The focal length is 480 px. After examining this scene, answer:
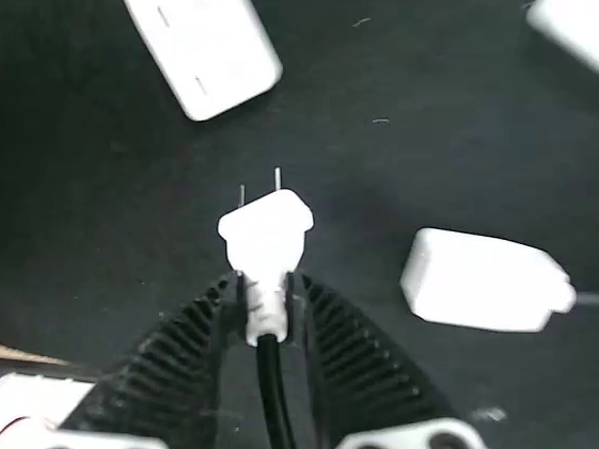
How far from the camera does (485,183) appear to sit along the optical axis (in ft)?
0.583

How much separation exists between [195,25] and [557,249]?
0.153 meters

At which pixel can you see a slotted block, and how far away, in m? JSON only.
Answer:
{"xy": [199, 38], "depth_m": 0.141}

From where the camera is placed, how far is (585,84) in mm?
159

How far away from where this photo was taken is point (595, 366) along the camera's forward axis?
0.216 m

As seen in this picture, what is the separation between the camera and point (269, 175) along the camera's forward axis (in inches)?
7.11

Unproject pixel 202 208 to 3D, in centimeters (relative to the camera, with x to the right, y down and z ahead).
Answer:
(-3.8, -0.6, 18.9)

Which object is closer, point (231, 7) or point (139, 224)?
point (231, 7)

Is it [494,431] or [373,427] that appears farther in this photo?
[494,431]

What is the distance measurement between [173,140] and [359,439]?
130 mm

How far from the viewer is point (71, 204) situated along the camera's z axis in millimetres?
191

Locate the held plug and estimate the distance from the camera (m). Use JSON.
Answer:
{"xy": [266, 226], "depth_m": 0.131}

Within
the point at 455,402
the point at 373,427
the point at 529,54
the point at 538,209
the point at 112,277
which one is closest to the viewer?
the point at 373,427

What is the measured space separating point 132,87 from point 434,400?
13.9 centimetres

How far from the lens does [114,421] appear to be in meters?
0.081

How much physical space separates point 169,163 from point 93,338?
10.1 cm

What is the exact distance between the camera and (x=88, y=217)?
0.194 m

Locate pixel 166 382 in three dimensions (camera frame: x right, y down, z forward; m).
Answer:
(-0.025, 0.030, 0.092)

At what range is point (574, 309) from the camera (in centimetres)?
20.2

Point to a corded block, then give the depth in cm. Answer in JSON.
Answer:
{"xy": [483, 278], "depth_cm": 17.8}
